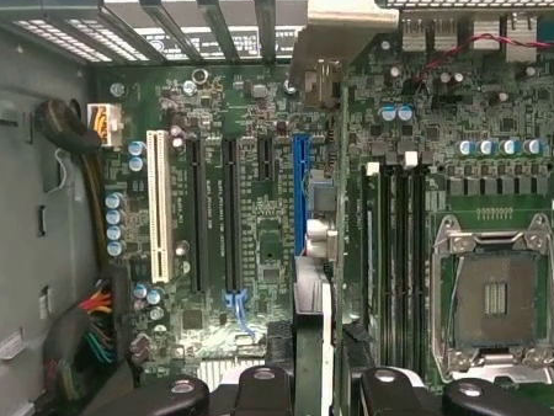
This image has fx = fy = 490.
Determine the distance from the point at [280, 209] to the point at [479, 67]. (in meters) Leave out the unit.
0.144
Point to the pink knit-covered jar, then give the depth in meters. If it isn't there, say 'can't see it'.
can't see it
Taking the point at [176, 35] as the reference, how far behind it is the empty CPU socket at [500, 297] in depth in meters? Leave out the unit. If it isn't there, say 'can't see it'.
0.075
